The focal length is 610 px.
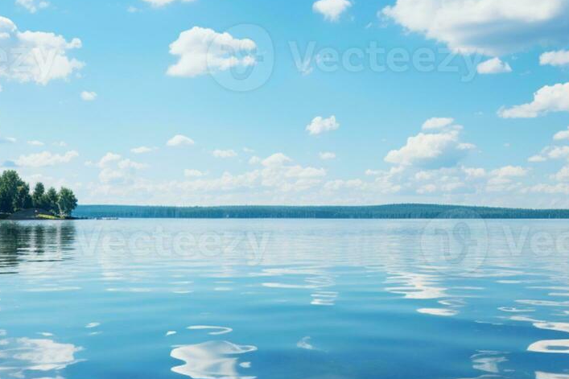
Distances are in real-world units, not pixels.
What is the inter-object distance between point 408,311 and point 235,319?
19.1 feet

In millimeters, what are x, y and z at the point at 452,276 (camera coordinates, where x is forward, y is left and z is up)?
(32673, -9098, -4777)

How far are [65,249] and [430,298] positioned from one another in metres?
45.5

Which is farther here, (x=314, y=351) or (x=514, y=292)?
(x=514, y=292)

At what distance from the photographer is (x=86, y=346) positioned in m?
14.9

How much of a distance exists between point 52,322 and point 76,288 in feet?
29.7

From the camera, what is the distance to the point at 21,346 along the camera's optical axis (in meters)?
14.8

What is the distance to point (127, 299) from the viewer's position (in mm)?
23340

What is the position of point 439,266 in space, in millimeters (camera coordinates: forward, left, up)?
(39107, -10033, -5088)

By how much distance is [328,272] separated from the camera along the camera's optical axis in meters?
34.9

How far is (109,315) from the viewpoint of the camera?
19.6 m

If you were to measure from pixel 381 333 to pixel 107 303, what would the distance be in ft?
35.3

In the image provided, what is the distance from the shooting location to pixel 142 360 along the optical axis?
13.3 metres

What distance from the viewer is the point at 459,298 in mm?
23788

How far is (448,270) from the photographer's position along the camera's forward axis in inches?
1420

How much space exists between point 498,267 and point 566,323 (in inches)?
835

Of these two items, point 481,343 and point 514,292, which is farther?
point 514,292

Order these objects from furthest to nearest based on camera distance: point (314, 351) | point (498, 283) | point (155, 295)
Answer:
point (498, 283) → point (155, 295) → point (314, 351)

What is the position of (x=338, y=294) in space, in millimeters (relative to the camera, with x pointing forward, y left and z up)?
(25179, -2256, -4419)

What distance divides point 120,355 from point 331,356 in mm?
4879

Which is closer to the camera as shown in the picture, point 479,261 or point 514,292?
point 514,292

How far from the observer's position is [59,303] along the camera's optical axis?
22085 mm

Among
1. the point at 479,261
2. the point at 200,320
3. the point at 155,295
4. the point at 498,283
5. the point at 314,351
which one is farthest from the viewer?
the point at 479,261
